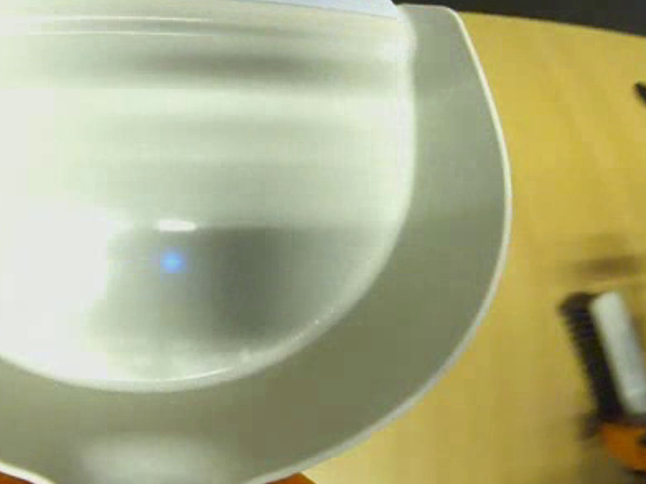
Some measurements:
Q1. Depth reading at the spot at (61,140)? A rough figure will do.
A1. 5 in

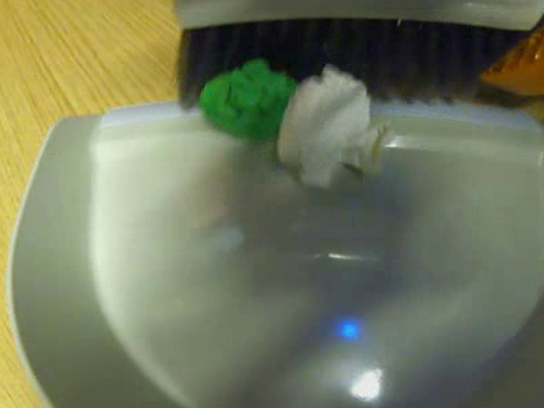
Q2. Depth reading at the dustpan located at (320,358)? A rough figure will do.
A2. 5 in

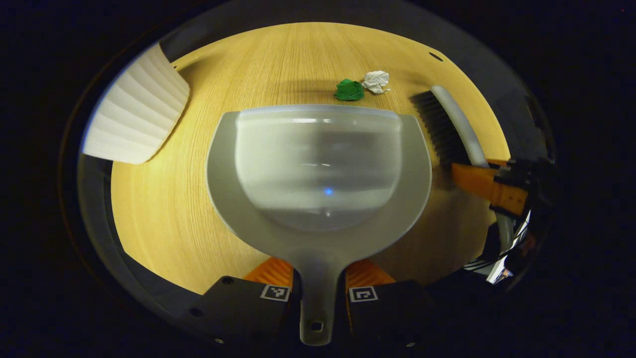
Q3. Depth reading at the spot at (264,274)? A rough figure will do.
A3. 3 in

